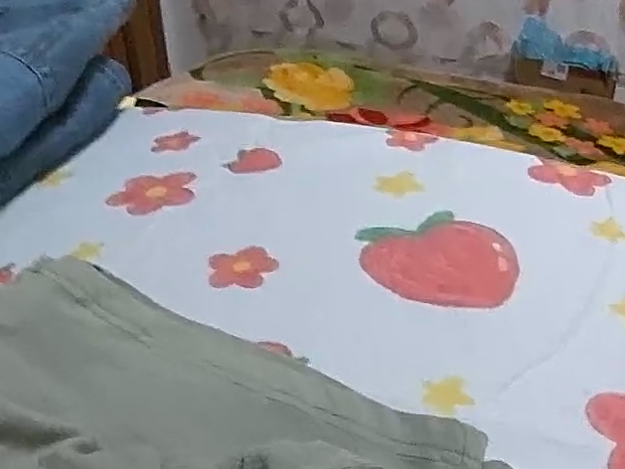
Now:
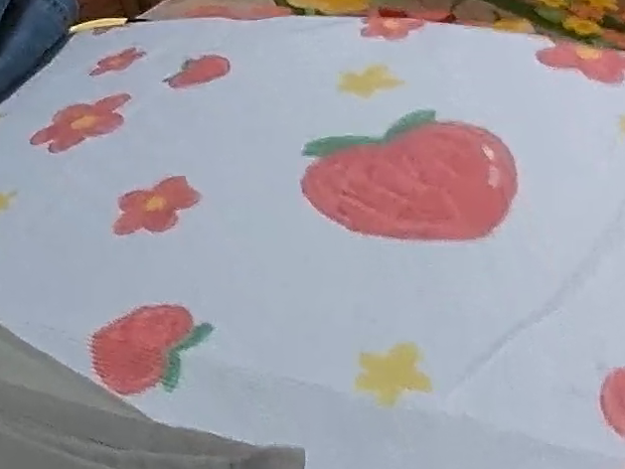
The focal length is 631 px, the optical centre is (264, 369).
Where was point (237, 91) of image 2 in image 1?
[291, 182]
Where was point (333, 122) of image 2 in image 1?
[375, 216]
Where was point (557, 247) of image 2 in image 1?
[550, 315]
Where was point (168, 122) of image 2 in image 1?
[236, 201]
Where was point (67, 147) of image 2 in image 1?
[146, 211]
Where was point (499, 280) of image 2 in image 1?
[510, 336]
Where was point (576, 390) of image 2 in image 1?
[569, 407]
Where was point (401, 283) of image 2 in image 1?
[442, 335]
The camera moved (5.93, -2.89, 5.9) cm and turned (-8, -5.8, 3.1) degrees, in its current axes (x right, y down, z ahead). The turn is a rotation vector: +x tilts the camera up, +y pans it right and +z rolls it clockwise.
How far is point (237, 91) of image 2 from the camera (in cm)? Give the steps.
Same point in image 1: (291, 182)
Lens distortion: too large to triangulate
Depth ≈ 29.6 cm
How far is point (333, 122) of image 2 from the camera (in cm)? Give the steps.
Same point in image 1: (375, 216)
Lens distortion: too large to triangulate
Depth ≈ 26.0 cm
